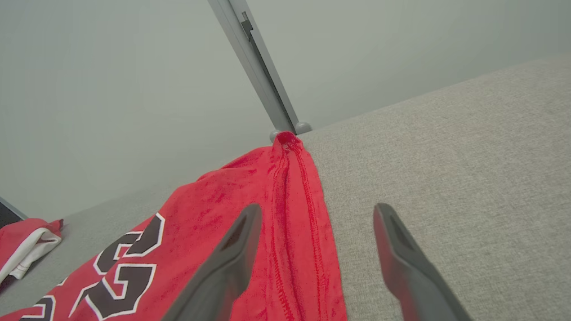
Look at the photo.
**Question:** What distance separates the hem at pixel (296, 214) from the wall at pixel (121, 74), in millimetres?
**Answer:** 629

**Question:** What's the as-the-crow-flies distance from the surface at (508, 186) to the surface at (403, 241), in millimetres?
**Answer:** 150

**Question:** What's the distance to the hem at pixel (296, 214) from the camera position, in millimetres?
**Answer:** 235

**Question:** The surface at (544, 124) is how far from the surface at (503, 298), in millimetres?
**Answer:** 167

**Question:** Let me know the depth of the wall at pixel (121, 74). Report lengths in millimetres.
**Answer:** 679

